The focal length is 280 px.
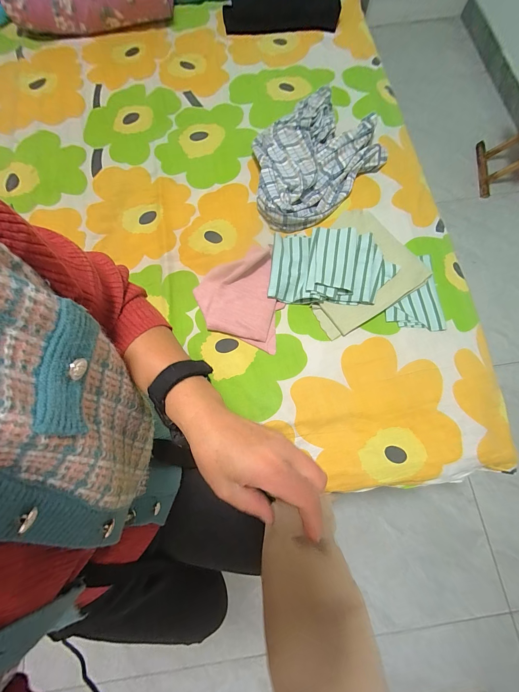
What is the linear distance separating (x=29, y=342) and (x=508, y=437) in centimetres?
85.7

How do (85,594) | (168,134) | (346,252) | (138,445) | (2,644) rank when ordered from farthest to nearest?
(168,134) > (346,252) > (85,594) > (138,445) > (2,644)

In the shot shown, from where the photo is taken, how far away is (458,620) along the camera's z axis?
968 mm

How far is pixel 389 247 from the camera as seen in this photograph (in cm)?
68.8

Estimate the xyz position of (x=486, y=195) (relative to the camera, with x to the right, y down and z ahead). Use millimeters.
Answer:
(1110, -739, 1377)

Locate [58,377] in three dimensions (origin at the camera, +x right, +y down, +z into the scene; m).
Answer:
(-0.142, 0.022, 0.199)

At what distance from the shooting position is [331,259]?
656mm

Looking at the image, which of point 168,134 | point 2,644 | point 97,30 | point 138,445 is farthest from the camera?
point 97,30

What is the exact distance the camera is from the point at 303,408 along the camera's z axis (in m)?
0.60

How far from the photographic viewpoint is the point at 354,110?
33.21 inches

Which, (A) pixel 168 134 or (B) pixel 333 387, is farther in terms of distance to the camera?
(A) pixel 168 134

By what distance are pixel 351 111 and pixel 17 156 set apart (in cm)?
98.9

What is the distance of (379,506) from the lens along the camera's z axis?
1.05 meters

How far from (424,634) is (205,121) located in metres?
1.81

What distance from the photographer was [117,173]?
807 mm

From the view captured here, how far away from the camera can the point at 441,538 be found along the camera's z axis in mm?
1038

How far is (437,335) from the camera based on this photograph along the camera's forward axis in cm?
63.9

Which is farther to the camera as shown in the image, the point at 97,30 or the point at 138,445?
the point at 97,30

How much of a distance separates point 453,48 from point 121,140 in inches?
65.35

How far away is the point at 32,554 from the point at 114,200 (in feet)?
2.74

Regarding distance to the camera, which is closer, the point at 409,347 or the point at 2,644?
the point at 2,644

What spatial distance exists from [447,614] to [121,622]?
1.12 m

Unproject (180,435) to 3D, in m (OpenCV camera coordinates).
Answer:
(-0.089, 0.100, 0.316)
